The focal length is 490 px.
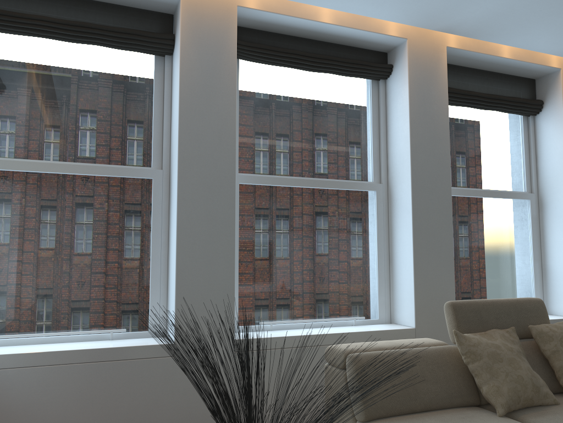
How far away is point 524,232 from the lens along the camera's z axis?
4.72 metres

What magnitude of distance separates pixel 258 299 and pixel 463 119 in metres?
2.61

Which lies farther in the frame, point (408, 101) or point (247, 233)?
point (408, 101)

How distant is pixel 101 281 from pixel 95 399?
2.50ft

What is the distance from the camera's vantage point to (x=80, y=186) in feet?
10.8

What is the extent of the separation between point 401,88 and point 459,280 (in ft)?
5.83

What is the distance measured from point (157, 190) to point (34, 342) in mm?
1255

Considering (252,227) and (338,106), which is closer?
(252,227)

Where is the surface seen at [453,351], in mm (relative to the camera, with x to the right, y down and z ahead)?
(1017, 825, 2885)

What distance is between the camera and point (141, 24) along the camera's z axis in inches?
138

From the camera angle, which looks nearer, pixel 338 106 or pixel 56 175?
pixel 56 175

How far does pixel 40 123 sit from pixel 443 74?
10.3 ft

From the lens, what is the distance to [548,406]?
2.70 metres

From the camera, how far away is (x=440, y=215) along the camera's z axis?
3.95 meters

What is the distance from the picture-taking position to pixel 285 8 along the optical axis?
361 centimetres

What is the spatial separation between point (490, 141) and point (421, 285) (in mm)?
1782

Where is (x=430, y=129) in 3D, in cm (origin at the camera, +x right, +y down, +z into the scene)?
(122, -67, 400)

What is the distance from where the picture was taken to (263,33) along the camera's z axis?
3838 millimetres

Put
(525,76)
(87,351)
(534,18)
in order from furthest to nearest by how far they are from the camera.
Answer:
1. (525,76)
2. (534,18)
3. (87,351)

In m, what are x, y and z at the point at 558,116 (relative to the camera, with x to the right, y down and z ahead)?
(2.64, -0.90, 4.64)

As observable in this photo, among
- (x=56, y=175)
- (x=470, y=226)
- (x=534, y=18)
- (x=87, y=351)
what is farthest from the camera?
(x=470, y=226)

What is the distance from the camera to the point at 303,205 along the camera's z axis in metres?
3.88

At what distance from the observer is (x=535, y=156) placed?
4.86m
